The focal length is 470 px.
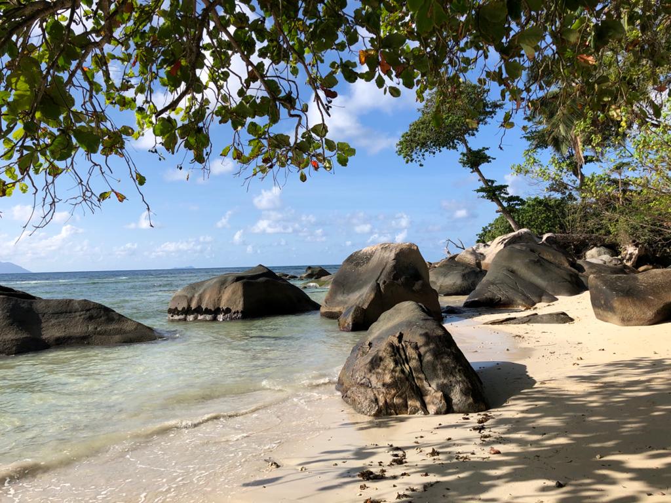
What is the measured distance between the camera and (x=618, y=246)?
74.5 ft

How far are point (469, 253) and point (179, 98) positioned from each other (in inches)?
822

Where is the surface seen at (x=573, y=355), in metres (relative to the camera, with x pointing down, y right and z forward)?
(1.41, 3.21, 6.28)

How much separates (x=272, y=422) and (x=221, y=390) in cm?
166

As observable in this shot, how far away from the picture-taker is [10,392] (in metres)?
6.33

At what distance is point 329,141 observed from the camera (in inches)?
128

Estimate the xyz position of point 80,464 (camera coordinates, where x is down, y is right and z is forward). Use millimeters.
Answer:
(1791, -2138, 3916)

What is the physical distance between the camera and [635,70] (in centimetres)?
655

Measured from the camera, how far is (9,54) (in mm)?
2367

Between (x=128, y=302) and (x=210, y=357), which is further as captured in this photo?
(x=128, y=302)

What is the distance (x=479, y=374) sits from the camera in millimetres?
5602

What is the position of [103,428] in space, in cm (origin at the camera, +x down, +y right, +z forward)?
(181, -237, 477)

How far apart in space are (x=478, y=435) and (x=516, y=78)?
2.62m

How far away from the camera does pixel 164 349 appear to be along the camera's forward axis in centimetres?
932

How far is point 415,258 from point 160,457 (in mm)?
8842

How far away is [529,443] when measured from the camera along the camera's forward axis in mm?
3350

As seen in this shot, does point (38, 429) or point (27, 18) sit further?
point (38, 429)

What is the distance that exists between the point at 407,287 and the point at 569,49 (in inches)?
319

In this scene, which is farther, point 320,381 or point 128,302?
point 128,302

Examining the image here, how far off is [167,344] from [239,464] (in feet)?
22.7

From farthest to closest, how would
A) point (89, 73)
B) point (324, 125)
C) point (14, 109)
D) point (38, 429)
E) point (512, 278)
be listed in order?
point (512, 278), point (38, 429), point (89, 73), point (324, 125), point (14, 109)

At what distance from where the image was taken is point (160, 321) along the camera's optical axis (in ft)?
46.5

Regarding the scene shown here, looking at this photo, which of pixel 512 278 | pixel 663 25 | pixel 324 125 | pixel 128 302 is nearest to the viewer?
pixel 324 125
